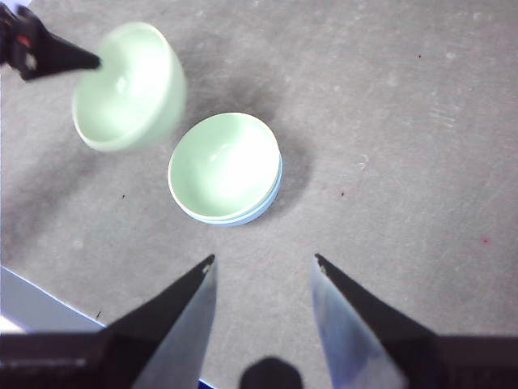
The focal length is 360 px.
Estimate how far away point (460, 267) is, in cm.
38.6
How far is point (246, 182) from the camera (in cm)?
47.9
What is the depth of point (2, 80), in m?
0.680
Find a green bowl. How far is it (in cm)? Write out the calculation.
Position in the image: (128, 103)
Edge pixels: (74, 124), (176, 58)
Span in pixels = √((176 - 74)² + (124 - 58)²) = 121 px
Actual span ≈ 13.8 cm
Distance = focal length × actual span / span in pixels = 360 × 13.8 / 121 = 41.1 cm
